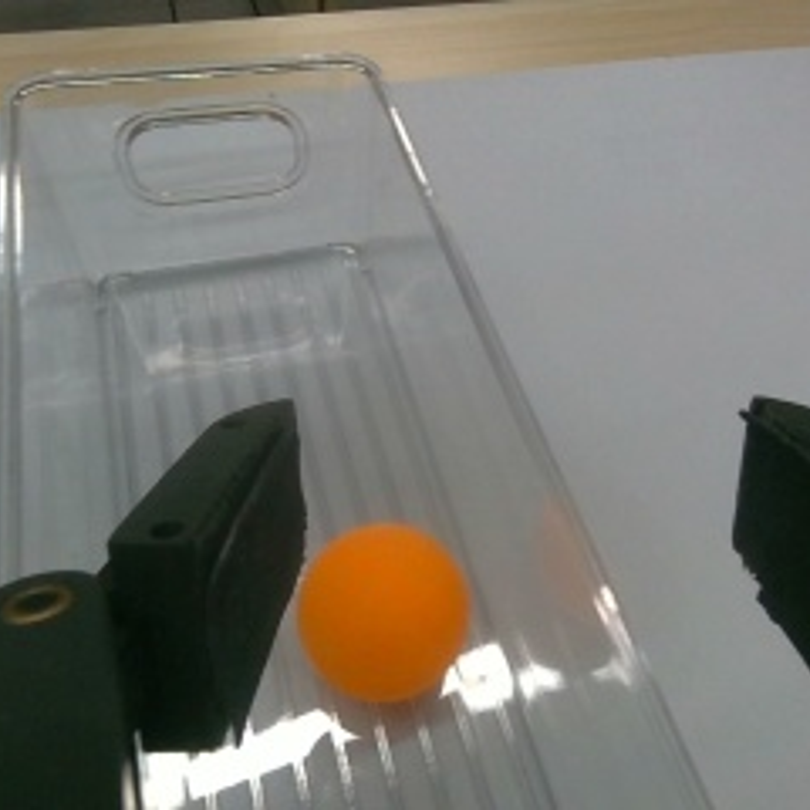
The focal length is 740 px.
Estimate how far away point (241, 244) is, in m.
0.27
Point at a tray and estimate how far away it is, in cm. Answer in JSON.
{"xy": [231, 268], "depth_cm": 25.9}
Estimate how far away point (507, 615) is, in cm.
20.1
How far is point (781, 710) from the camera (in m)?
0.19
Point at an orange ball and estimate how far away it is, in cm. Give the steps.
Pixel: (383, 612)
Edges: (383, 524), (383, 700)
Apparent size = 700 - 524 = 176 px
Physical size ~ 3.9 cm
Distance from the camera = focal length * physical size / apparent size = 740 * 3.9 / 176 = 16.4 cm
